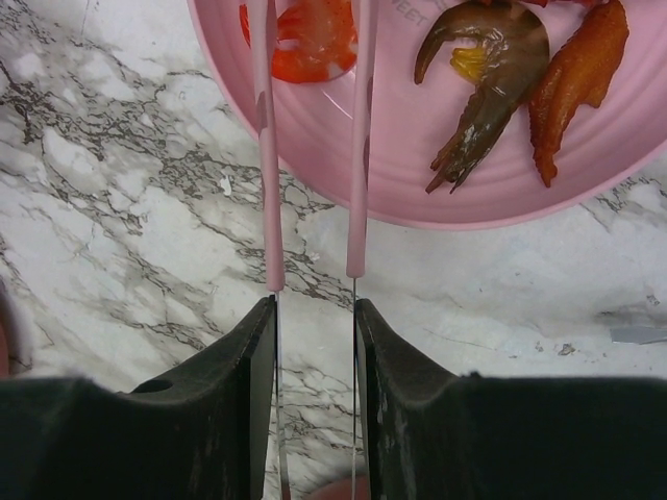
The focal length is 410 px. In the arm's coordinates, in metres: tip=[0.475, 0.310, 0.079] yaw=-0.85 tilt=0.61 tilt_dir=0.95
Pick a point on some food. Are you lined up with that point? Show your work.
Food: at (582, 70)
Spot straight below the gripper: (343, 261)
Offset right in the picture ~ 0.090 m
Offset up in the picture ~ 0.081 m
Picture right, in the arm's axes = (cos(yaw), sin(yaw)) = (cos(-0.85), sin(-0.85)) = (0.660, -0.751)
Picture up, in the arm's axes = (-sin(yaw), cos(yaw)) = (0.751, 0.660)
Move = offset right * picture right + offset up * picture up = 0.090 * (0.660, -0.751) + 0.081 * (0.751, 0.660) = (0.120, -0.014) m
Goal = tip + move = (0.475, 0.310) + (0.120, -0.014) = (0.595, 0.296) m
Length of the move = sqrt(0.120**2 + (-0.014)**2) = 0.121 m
Lined up (within 0.02 m)? 0.121 >= 0.02, so no
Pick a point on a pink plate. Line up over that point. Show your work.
Pink plate: at (610, 141)
Spot straight below the gripper: (343, 261)
Offset right in the picture ~ 0.106 m
Offset up in the picture ~ 0.057 m
Picture right, in the arm's axes = (cos(yaw), sin(yaw)) = (cos(-0.85), sin(-0.85)) = (0.660, -0.751)
Picture up, in the arm's axes = (-sin(yaw), cos(yaw)) = (0.751, 0.660)
Move = offset right * picture right + offset up * picture up = 0.106 * (0.660, -0.751) + 0.057 * (0.751, 0.660) = (0.113, -0.042) m
Goal = tip + move = (0.475, 0.310) + (0.113, -0.042) = (0.588, 0.268) m
Length of the move = sqrt(0.113**2 + (-0.042)**2) = 0.121 m
Lined up before moving (within 0.02 m)? 0.121 >= 0.02, so no
